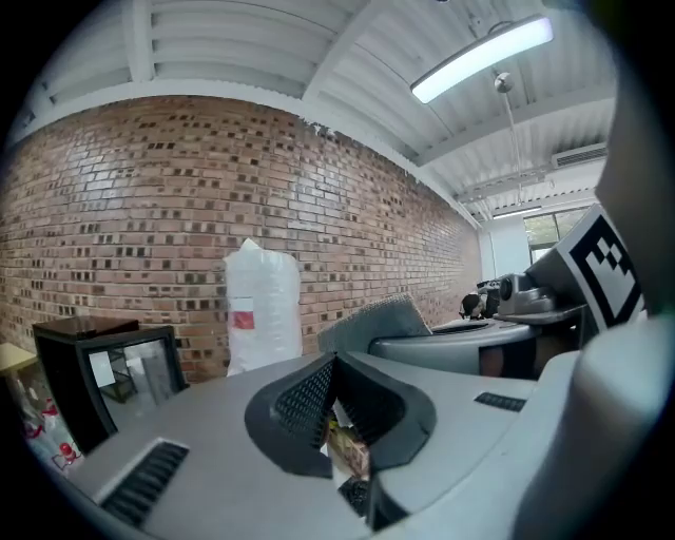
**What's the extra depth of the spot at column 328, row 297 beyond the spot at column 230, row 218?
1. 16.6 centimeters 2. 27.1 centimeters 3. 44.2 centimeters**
2

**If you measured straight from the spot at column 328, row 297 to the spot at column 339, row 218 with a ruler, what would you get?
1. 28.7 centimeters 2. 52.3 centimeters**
2

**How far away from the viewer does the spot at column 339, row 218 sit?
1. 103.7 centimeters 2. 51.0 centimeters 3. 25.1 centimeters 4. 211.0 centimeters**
1

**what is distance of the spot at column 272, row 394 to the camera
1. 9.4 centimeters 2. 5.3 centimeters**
2

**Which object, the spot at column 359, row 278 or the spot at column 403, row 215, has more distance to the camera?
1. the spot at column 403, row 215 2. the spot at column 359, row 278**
1

